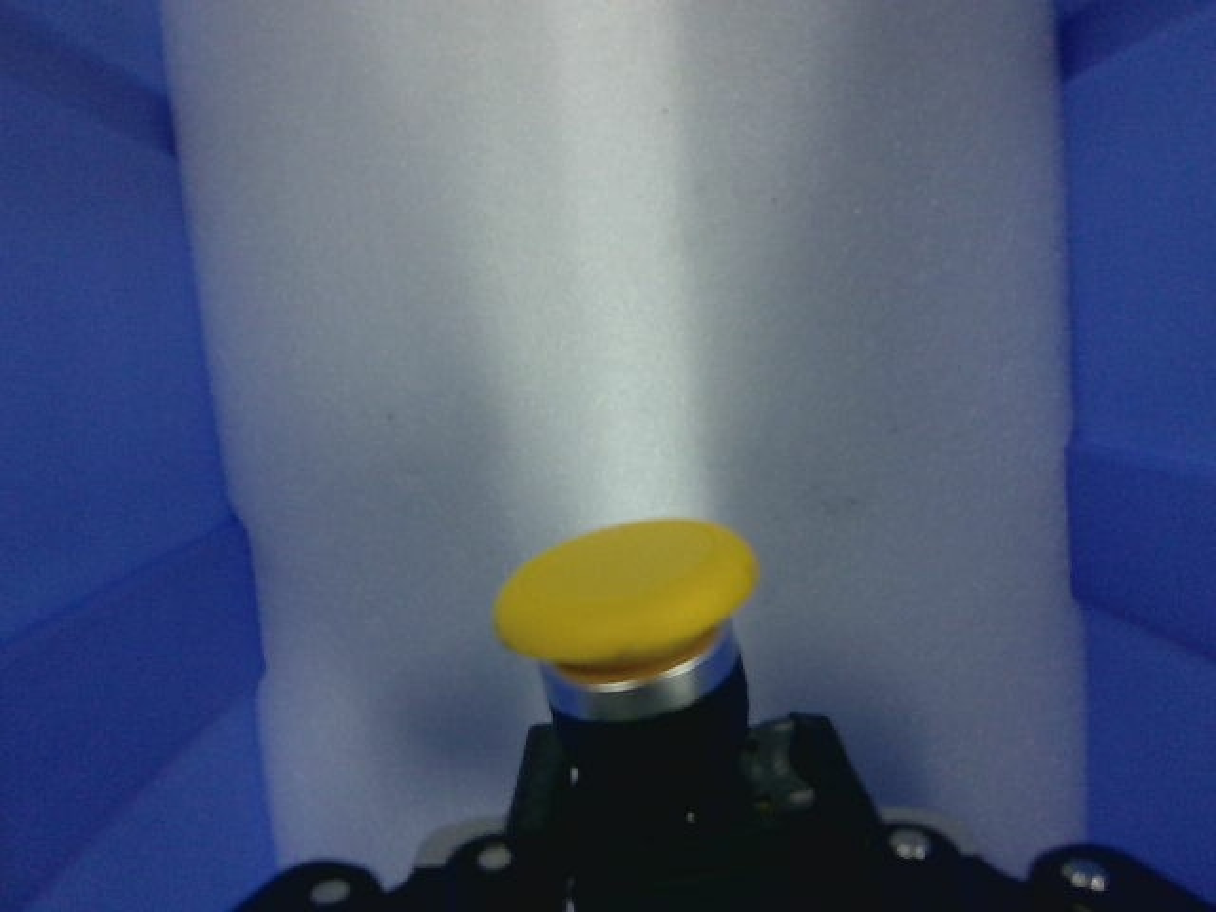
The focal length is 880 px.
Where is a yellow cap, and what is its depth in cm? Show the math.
Pixel: (631, 593)
Edges: (497, 621), (756, 569)
Apparent size = sqrt((756 - 497)^2 + (621 - 569)^2) = 264 px
True size: about 4.3 cm
Depth = focal length * true size / apparent size = 880 * 4.3 / 264 = 14.3 cm
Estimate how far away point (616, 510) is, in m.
0.182
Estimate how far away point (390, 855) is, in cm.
18.8
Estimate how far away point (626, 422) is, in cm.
18.1
